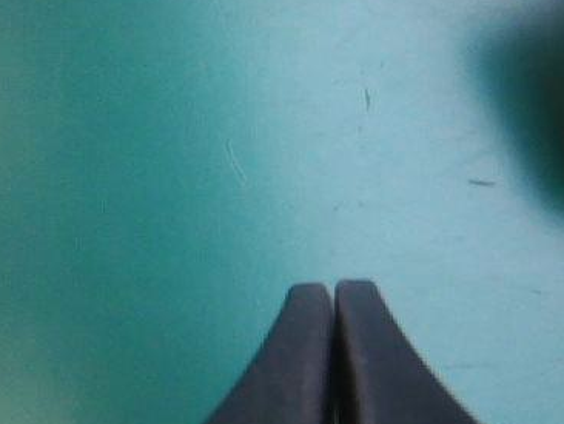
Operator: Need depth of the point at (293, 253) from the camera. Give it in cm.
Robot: 26.2
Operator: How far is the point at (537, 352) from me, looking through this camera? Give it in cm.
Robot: 24.9
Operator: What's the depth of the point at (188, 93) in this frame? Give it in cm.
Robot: 28.2
